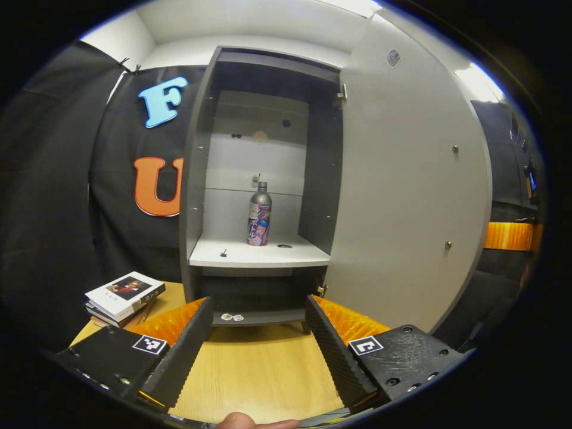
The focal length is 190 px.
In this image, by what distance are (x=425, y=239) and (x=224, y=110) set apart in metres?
0.70

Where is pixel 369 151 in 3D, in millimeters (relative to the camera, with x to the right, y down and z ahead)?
(169, -141, 334)

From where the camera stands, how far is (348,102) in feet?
1.24

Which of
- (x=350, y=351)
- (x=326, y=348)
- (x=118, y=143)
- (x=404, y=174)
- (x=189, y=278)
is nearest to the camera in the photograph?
(x=350, y=351)

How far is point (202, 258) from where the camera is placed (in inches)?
14.05

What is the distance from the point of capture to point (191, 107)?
0.68 m

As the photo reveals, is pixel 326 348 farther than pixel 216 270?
No

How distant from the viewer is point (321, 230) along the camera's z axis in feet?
1.71

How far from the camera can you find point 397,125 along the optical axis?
25.8 centimetres

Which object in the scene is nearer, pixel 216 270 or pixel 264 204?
pixel 264 204

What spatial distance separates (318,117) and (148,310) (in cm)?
92.8

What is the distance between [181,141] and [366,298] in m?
0.89

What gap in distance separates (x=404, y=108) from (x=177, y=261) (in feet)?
3.02

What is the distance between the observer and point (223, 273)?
60.9cm

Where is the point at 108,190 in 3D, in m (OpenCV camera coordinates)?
(-0.769, -0.124, 0.560)

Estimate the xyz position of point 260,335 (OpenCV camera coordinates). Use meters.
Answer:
(-0.066, 0.418, 0.467)

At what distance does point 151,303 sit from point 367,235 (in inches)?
27.42

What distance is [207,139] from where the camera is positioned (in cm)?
47.5

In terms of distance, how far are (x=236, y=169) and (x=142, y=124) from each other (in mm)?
573

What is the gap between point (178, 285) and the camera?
0.68m

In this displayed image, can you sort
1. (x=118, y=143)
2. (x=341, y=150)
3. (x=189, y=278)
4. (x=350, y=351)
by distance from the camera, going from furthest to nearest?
(x=118, y=143), (x=341, y=150), (x=189, y=278), (x=350, y=351)

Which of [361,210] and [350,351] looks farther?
[361,210]

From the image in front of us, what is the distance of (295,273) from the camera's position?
64.9 centimetres
